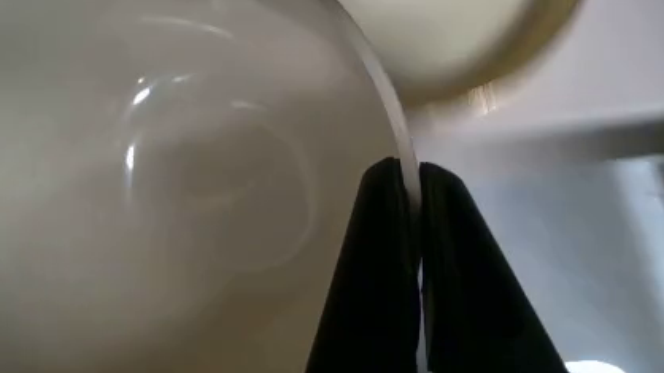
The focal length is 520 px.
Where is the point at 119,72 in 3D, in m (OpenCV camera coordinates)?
(-0.069, -0.037, 0.174)

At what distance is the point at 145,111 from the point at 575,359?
0.573m

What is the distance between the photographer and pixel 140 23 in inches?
6.40

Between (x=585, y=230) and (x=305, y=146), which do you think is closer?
(x=305, y=146)

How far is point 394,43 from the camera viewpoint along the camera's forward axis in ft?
0.748

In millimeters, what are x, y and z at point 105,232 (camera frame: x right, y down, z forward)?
(-78, 16, 184)

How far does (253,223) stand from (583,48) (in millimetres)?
150

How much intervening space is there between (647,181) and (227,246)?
0.538m

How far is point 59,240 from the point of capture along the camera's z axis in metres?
0.179

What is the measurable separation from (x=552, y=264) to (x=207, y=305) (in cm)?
49.8

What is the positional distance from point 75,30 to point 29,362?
102mm

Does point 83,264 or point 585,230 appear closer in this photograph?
point 83,264

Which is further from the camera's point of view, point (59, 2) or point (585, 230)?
point (585, 230)

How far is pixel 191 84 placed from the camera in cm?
17.7

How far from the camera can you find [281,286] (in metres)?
0.180

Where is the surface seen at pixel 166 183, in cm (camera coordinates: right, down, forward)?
(-5.8, -0.1, 18.7)

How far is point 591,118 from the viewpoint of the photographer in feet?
0.668

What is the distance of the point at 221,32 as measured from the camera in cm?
16.3

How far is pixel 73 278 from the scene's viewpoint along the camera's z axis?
18.0 centimetres

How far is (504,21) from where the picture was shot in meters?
0.218

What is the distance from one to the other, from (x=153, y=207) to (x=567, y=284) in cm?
52.6
